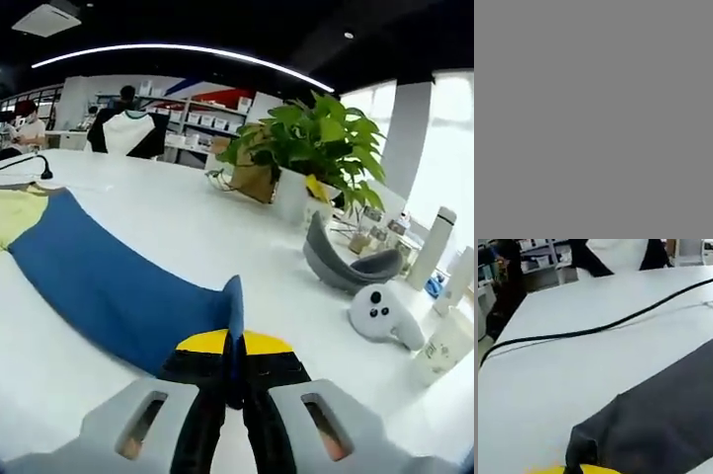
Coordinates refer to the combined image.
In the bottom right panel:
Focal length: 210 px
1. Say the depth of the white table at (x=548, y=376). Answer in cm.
24.7cm
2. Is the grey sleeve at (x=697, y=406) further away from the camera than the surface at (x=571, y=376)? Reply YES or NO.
NO
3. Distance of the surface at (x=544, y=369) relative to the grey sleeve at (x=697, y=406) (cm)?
18.7cm
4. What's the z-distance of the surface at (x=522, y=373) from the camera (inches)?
10.5in
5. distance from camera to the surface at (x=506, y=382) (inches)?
10.0in
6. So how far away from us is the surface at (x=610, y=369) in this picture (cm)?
23.8cm
